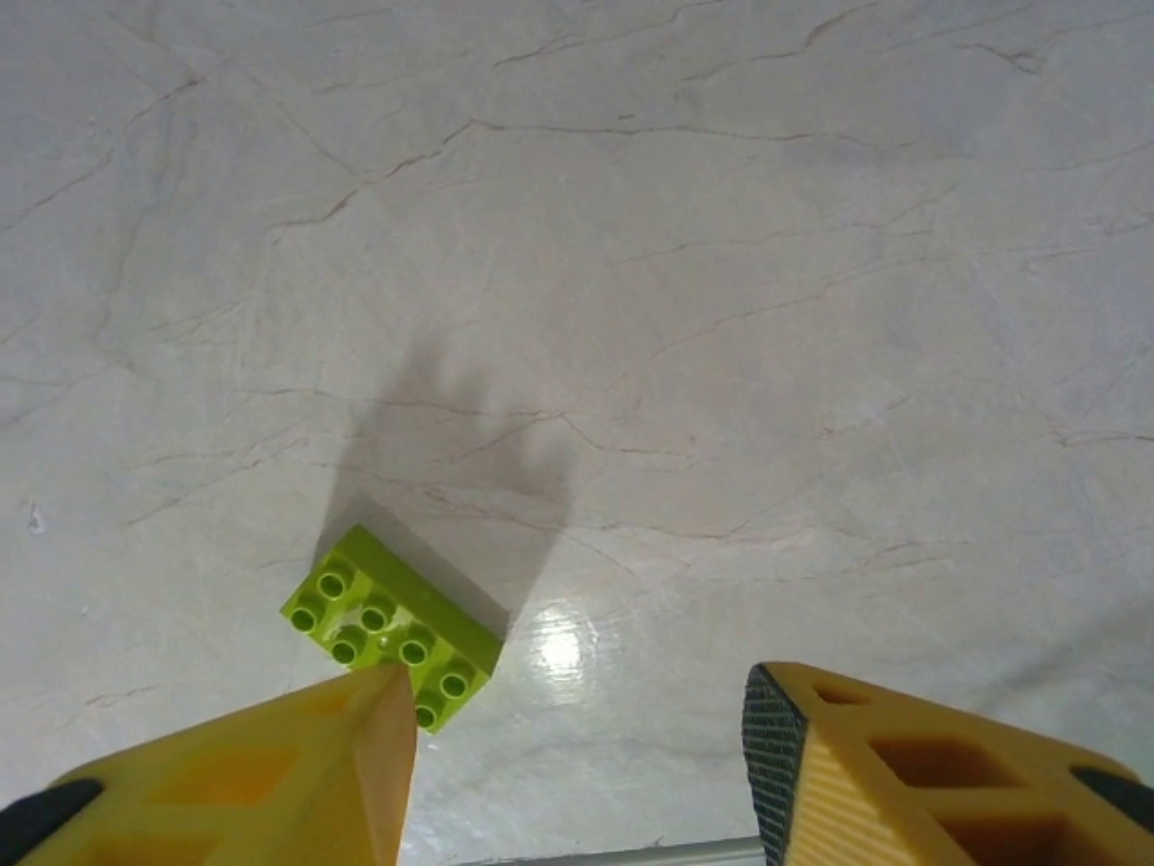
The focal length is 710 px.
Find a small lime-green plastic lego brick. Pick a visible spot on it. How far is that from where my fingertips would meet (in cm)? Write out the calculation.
Where the fingertips would meet: at (579, 702), depth ≈ 9.3 cm
Small lime-green plastic lego brick: at (363, 603), depth ≈ 21.7 cm
Forward = object depth − fingertip depth = 21.7 − 9.3 = 12.4 cm
Right of the fingertips ≈ -6.4 cm
Down from the fingertips ≈ 1.7 cm
Distance = √(forward² + right² + down²) = √(12.4² + (-6.4)² + 1.7²) = 14.1 cm
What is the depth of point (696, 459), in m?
0.214
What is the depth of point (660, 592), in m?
0.226
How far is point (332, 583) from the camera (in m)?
0.215
